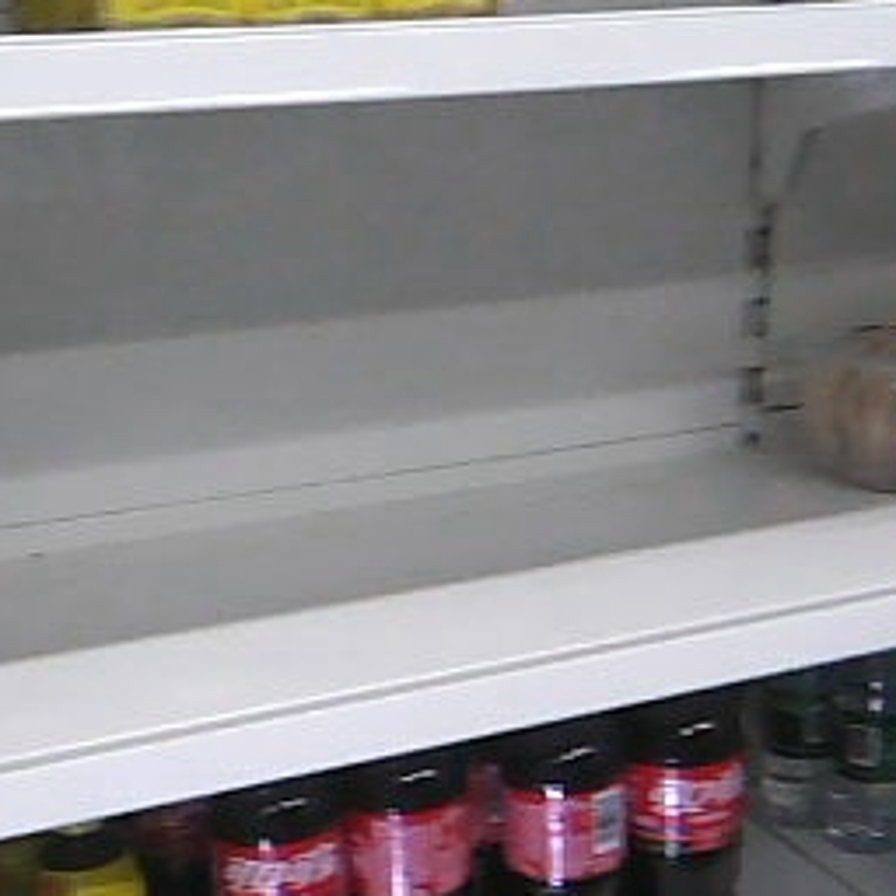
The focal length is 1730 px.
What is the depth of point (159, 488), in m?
1.101
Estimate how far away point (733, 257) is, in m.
1.217
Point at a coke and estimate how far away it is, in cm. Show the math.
Location: (687, 743)
Edges: (632, 837), (741, 839)
Size in pixels = √((741 - 632)² + (839 - 837)²) = 109 px
True size ≈ 6.9 cm
Depth = focal length × true size / size in pixels = 1730 × 6.9 / 109 = 109.5 cm
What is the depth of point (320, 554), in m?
1.044
